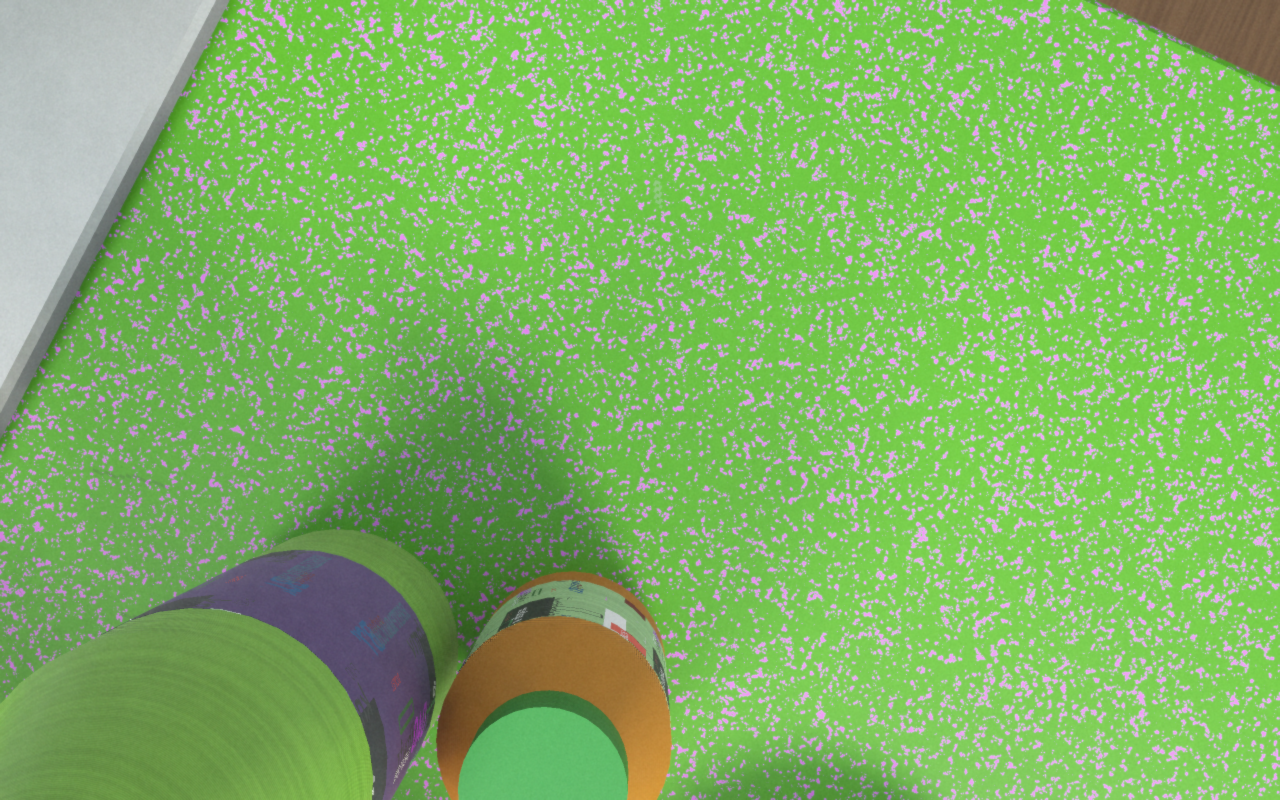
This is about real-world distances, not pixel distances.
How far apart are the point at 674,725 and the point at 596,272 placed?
11.5 centimetres

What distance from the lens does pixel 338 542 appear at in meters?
0.337

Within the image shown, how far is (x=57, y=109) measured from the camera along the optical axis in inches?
13.59

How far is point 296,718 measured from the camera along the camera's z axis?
0.721 feet

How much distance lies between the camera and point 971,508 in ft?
1.180

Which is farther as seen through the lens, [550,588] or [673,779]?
[673,779]

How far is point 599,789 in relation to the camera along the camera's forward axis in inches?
10.03

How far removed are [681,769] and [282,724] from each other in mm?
164

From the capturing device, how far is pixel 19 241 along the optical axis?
0.346m

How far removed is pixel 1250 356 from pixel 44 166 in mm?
298

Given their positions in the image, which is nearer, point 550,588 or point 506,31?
point 550,588

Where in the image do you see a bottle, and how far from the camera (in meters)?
(560, 699), 0.261 meters

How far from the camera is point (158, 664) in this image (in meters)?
0.214

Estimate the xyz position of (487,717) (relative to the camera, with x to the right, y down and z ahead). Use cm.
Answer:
(-2.8, 5.9, 26.7)

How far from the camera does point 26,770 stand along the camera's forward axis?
19.1cm

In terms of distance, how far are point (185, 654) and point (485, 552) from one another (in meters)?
0.145

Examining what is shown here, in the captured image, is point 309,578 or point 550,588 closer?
point 309,578

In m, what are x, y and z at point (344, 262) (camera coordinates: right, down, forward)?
(-0.073, -0.034, 0.358)
